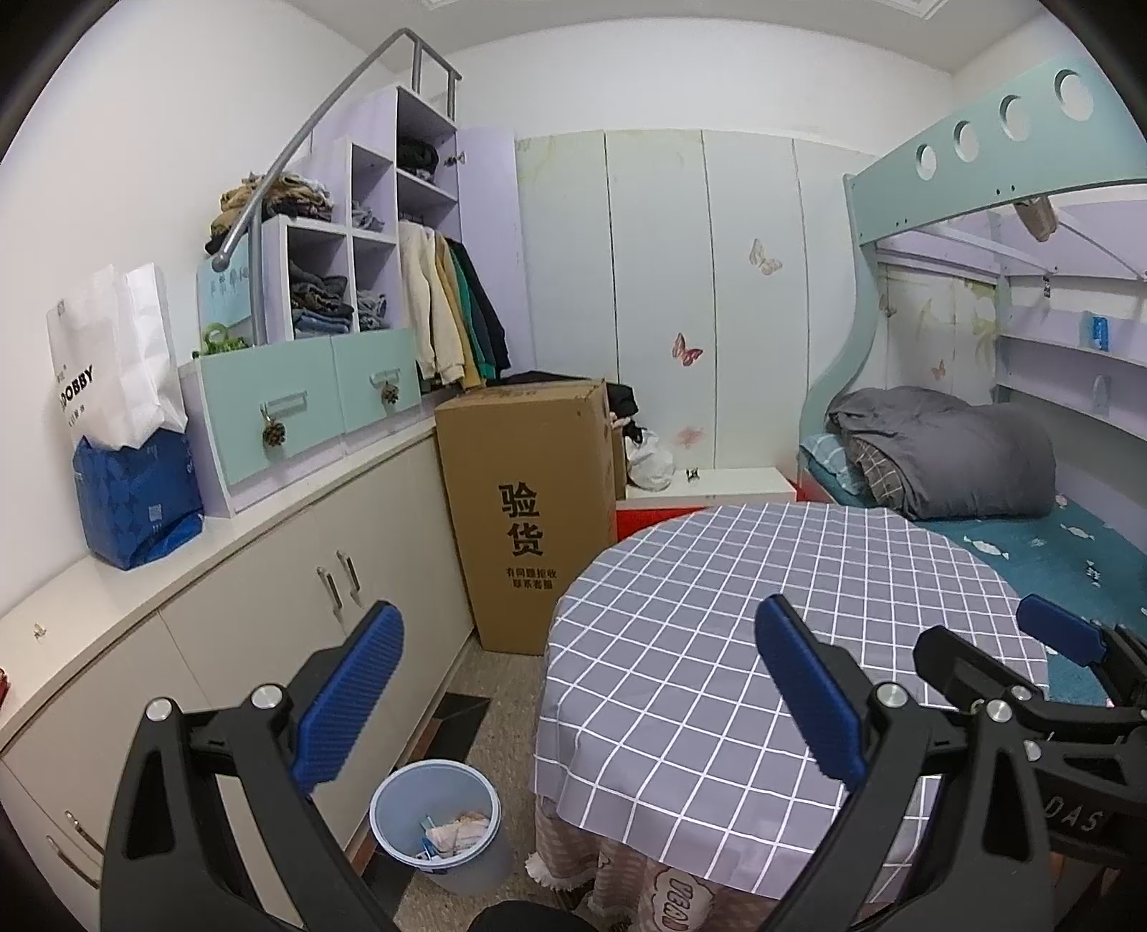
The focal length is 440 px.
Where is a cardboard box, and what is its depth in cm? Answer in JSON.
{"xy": [527, 454], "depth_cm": 114.8}
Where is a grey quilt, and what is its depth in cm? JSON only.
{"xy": [941, 444], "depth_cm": 102.1}
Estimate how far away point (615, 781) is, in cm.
25.3
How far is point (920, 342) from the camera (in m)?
1.447
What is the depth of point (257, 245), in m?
0.645
